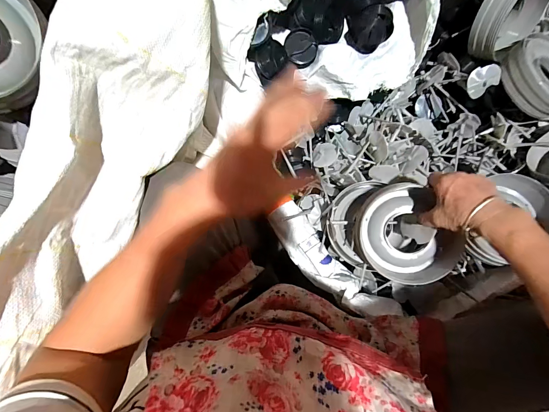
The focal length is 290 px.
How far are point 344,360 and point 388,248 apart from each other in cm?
28.4

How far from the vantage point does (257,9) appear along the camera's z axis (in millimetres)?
494

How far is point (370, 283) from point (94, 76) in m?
0.53

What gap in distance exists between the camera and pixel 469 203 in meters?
0.37

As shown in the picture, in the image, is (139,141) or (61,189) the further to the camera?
(139,141)

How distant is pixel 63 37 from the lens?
261 millimetres

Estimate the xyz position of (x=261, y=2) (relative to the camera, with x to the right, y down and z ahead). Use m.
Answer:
(-0.021, -0.342, 0.492)

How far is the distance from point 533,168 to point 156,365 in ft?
2.37

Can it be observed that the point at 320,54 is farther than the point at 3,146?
Yes

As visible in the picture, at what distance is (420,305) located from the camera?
1.744ft

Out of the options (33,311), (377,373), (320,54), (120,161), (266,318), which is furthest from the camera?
(320,54)

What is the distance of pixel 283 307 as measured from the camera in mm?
422

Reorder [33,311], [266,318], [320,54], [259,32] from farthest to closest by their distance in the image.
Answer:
[320,54]
[259,32]
[266,318]
[33,311]

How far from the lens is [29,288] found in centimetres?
28.8

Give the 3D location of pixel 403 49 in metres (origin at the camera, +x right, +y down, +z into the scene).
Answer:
(0.266, -0.321, 0.595)

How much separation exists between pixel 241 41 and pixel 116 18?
0.899 feet

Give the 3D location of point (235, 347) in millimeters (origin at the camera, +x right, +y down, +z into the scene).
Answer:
(-33, 119, 247)

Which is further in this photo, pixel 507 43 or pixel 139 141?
pixel 507 43

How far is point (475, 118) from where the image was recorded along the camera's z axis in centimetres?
58.8

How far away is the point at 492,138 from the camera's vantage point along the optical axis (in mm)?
597

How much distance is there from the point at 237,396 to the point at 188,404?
36mm

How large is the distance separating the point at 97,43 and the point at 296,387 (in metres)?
0.34

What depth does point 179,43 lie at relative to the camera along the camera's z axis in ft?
1.03
